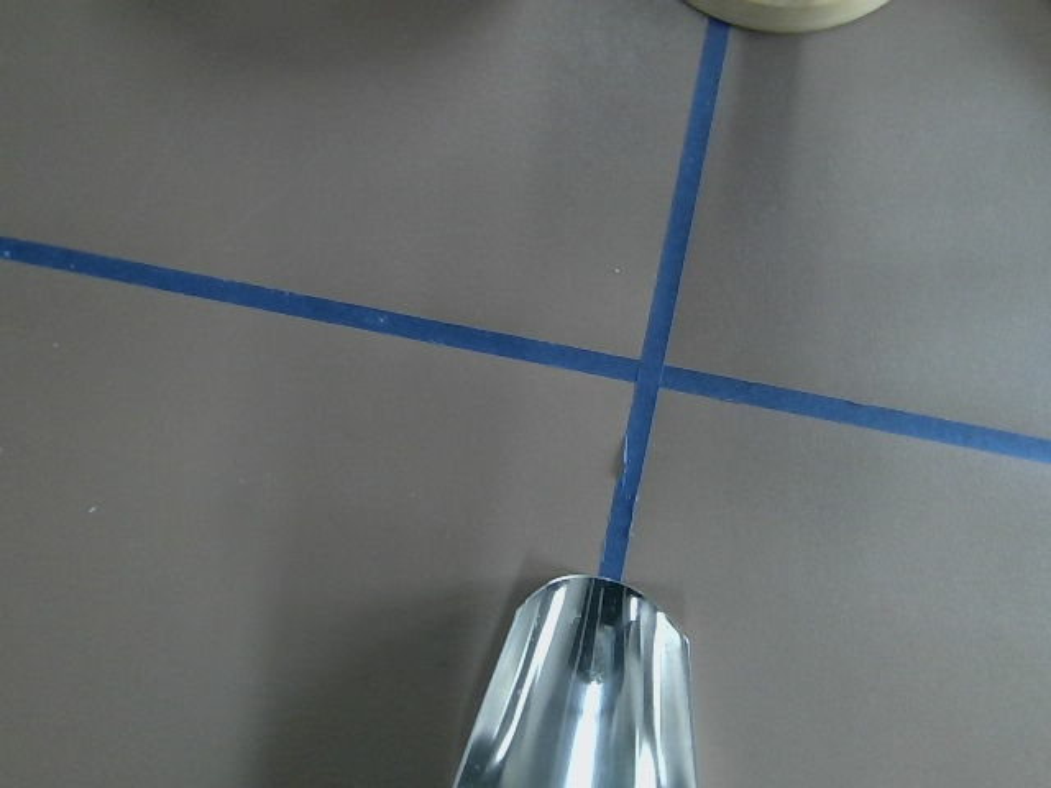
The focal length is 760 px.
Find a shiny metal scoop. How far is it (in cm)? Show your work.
Pixel: (585, 706)
Edge pixels: (491, 682), (688, 682)
Size in the image = 688 - 491 = 197 px
Real size: about 8.2 cm
Depth = focal length * real size / size in the image = 760 * 8.2 / 197 = 31.6 cm
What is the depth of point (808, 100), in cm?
33.3
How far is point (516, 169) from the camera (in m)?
0.333
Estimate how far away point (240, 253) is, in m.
0.334
